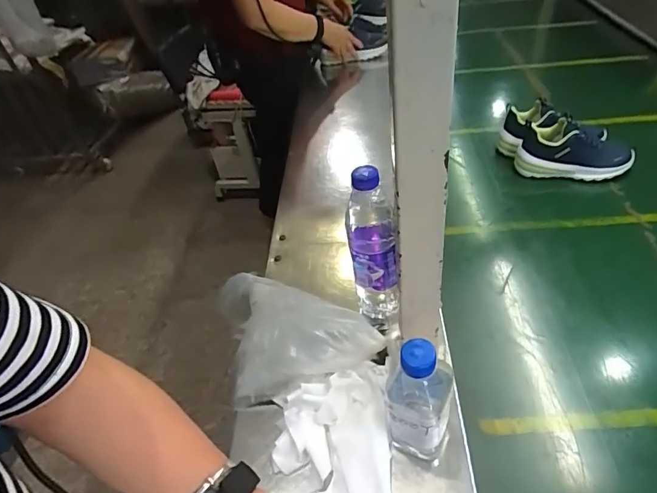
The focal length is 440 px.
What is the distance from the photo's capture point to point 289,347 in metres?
0.53

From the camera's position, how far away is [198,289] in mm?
1705

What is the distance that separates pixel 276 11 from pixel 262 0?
0.04 meters

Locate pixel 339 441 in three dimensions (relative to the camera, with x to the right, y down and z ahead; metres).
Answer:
(0.013, 0.212, 0.480)

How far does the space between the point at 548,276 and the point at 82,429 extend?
1.986 feet

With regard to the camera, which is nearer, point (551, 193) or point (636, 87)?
point (551, 193)

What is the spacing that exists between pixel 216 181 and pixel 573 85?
56.54 inches

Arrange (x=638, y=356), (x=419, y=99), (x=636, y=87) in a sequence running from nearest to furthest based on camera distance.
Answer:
(x=419, y=99)
(x=638, y=356)
(x=636, y=87)

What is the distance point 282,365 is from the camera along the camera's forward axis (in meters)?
0.54

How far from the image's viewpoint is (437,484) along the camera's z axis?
441 mm

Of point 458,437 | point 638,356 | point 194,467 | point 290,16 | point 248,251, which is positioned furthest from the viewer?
point 248,251

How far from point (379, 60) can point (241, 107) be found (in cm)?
60.7

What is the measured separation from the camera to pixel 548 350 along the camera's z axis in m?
0.56

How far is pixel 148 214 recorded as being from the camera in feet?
7.14

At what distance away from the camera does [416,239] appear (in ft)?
1.20

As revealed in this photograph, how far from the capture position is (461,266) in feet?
2.37

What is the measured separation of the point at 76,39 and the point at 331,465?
2556 millimetres

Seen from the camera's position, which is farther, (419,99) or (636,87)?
(636,87)

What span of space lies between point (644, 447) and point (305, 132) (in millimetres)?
821

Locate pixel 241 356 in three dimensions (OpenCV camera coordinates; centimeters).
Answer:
(-11.4, 14.6, 60.0)

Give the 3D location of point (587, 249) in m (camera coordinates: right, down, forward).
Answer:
(0.410, 0.004, 0.659)

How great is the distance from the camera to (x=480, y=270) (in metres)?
0.69
